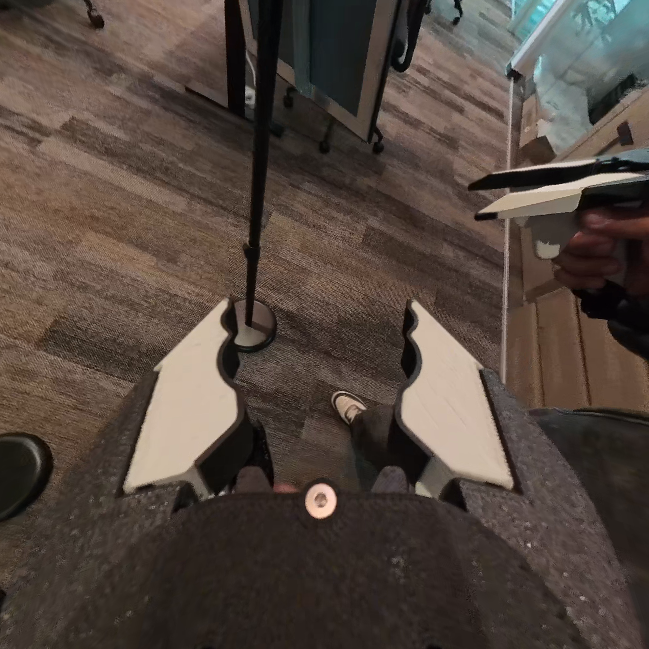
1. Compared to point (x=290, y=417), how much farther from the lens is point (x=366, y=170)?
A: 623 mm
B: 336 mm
A
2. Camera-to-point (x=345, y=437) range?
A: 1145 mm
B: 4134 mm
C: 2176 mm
A
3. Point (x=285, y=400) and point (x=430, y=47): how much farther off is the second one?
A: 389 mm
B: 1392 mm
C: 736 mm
B
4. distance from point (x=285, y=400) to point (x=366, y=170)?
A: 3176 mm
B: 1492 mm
B
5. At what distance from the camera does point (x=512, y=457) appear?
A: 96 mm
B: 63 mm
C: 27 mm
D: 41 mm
B
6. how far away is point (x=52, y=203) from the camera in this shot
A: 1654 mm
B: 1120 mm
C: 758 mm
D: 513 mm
B
